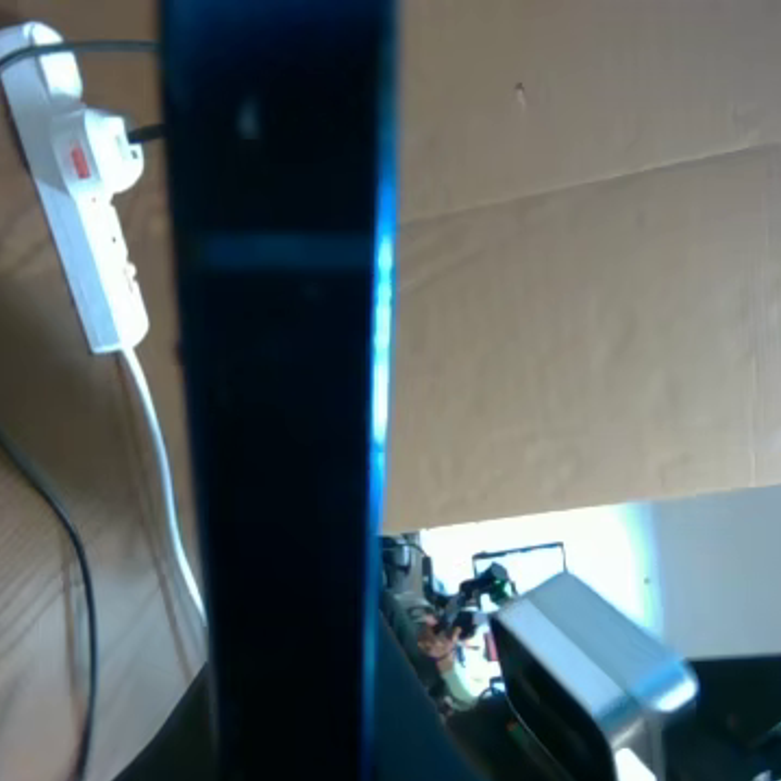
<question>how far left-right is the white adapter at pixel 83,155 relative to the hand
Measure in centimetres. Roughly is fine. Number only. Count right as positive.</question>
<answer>-14</answer>
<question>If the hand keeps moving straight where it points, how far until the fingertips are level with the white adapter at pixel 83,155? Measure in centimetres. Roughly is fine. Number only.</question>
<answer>37</answer>
